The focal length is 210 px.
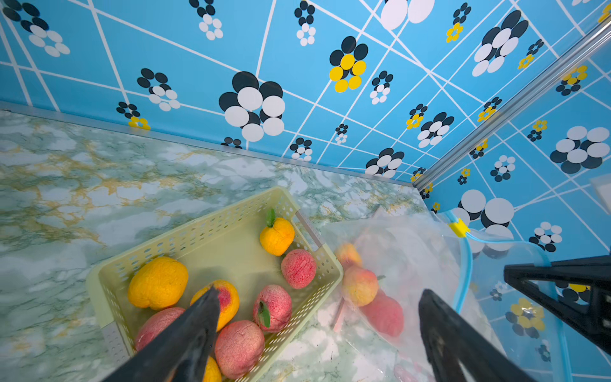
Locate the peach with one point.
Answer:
[360,286]

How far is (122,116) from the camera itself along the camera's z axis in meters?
0.466

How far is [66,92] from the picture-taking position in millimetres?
409

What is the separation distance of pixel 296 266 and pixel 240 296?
107mm

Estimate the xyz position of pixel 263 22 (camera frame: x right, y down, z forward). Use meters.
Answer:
(-0.098, -0.273, 0.397)

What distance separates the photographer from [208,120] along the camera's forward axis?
519 mm

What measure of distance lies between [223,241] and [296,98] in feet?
1.137

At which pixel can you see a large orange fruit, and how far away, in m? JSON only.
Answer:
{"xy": [158, 282], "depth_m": 0.292}

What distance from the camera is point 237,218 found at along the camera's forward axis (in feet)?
1.374

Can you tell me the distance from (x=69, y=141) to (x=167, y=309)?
0.350m

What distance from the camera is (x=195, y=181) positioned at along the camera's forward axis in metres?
0.459

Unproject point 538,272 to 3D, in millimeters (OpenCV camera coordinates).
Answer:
(214, 84, 205)

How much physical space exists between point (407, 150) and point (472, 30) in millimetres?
364

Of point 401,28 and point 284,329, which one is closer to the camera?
point 284,329

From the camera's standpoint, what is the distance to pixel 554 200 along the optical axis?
23.67 inches

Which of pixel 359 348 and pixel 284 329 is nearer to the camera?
pixel 284 329

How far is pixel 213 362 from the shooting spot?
10.92 inches

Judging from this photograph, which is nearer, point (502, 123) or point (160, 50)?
point (160, 50)

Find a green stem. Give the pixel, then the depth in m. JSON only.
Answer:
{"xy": [271, 218], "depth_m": 0.432}

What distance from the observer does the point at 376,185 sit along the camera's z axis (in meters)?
0.785
